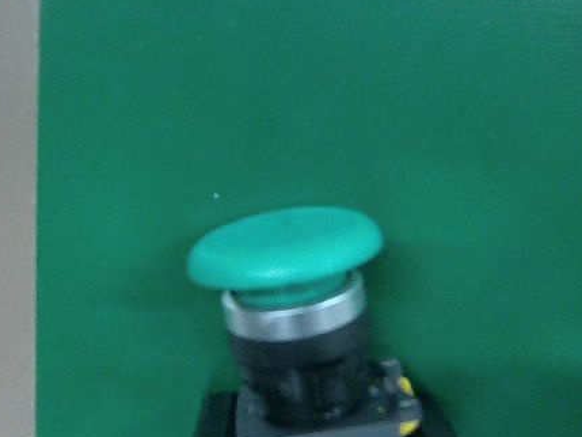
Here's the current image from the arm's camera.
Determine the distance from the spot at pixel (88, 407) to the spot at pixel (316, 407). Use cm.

Roughly 5.4 centimeters

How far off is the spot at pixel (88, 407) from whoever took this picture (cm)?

Roughly 14.4 centimeters

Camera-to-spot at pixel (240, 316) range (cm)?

Roughly 12.6 centimeters

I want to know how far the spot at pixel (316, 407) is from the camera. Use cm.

Roughly 12.7 centimeters

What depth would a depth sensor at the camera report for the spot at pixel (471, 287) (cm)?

Roughly 14.0 centimeters

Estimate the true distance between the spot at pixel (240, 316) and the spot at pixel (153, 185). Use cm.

Roughly 3.4 centimeters

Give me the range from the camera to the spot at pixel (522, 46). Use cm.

Roughly 13.0 centimeters

